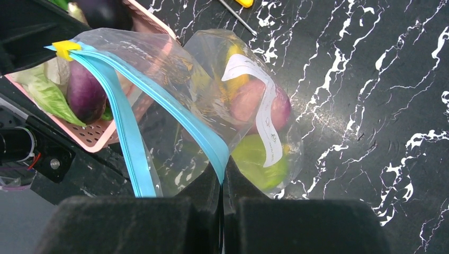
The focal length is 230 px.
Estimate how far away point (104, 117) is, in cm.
34.1
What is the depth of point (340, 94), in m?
0.345
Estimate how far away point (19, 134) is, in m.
0.405
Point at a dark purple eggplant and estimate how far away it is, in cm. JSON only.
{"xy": [86, 94], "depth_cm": 28.6}
